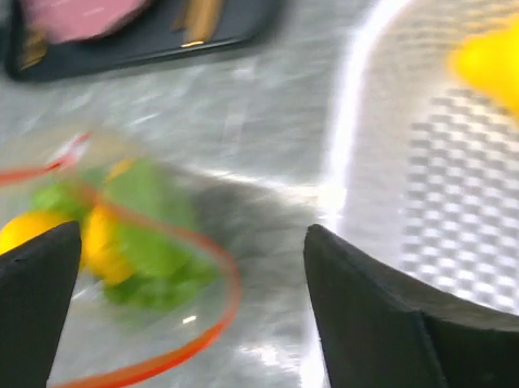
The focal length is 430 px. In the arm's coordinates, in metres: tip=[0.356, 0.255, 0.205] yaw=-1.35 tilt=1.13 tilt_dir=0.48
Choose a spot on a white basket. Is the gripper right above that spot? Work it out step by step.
White basket: at (435, 180)
Going straight down, the gripper lands at: (330, 249)
Error right in the picture ≈ 0.072 m
Error up in the picture ≈ 0.044 m
Picture right, in the arm's axes = (cos(yaw), sin(yaw)) = (cos(-1.35), sin(-1.35)) = (0.219, -0.976)
Picture up, in the arm's axes = (-sin(yaw), cos(yaw)) = (0.976, 0.219)
Move = error right × picture right + error up × picture up = 0.072 × (0.219, -0.976) + 0.044 × (0.976, 0.219) = (0.059, -0.061) m
Target = tip + move = (0.356, 0.255) + (0.059, -0.061) = (0.415, 0.194) m
Length of the move = √(0.059² + (-0.061)²) = 0.085 m
Lined up (within 0.02 m)? 0.085 ≥ 0.02, so no
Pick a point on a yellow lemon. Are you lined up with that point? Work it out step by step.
Yellow lemon: at (26, 226)
Going straight down, the gripper lands at: (330, 249)
Error right in the picture ≈ -0.199 m
Error up in the picture ≈ 0.018 m
Picture right, in the arm's axes = (cos(yaw), sin(yaw)) = (cos(-1.35), sin(-1.35)) = (0.219, -0.976)
Picture up, in the arm's axes = (-sin(yaw), cos(yaw)) = (0.976, 0.219)
Move = error right × picture right + error up × picture up = -0.199 × (0.219, -0.976) + 0.018 × (0.976, 0.219) = (-0.026, 0.198) m
Target = tip + move = (0.356, 0.255) + (-0.026, 0.198) = (0.330, 0.453) m
Length of the move = √((-0.026)² + 0.198²) = 0.200 m
Lined up (within 0.02 m)? 0.200 ≥ 0.02, so no
